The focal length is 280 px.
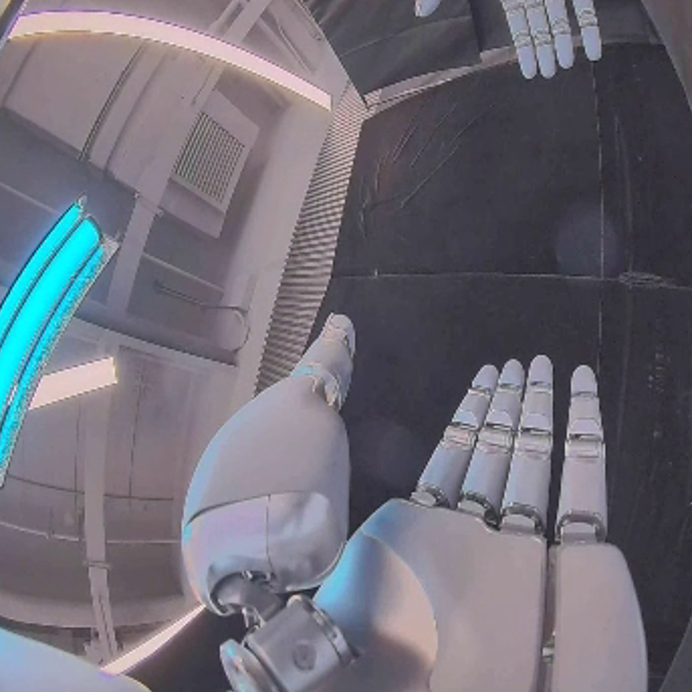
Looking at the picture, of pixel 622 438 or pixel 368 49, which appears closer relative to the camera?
pixel 622 438

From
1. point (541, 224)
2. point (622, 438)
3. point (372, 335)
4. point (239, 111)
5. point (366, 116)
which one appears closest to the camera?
point (622, 438)

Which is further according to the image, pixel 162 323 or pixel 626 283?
pixel 162 323

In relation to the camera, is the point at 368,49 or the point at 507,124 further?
the point at 368,49

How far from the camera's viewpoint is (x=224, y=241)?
68.88 inches

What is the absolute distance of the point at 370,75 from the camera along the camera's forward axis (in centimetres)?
106.1

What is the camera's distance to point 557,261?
1.799 ft

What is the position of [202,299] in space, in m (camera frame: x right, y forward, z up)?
(-0.946, 1.691, 0.238)

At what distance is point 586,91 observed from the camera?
500 mm

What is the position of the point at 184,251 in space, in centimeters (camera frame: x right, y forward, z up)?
(-104.8, 159.0, 47.3)

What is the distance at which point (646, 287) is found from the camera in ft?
1.29

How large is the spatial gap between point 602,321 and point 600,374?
0.356 ft

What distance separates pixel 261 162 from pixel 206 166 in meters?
0.41

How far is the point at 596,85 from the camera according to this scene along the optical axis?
0.47m

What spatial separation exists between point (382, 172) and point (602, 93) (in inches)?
33.68

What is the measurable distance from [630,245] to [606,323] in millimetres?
187

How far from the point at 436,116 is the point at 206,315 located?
1.61 metres

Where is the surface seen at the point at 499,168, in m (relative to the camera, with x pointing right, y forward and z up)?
(0.454, 0.684, 0.448)

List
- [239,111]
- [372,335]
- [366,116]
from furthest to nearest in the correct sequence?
1. [239,111]
2. [366,116]
3. [372,335]

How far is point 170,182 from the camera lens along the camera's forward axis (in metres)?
1.45

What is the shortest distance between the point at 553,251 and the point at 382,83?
1.03 m

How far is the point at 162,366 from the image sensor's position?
1559 mm

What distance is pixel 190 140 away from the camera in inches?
57.88
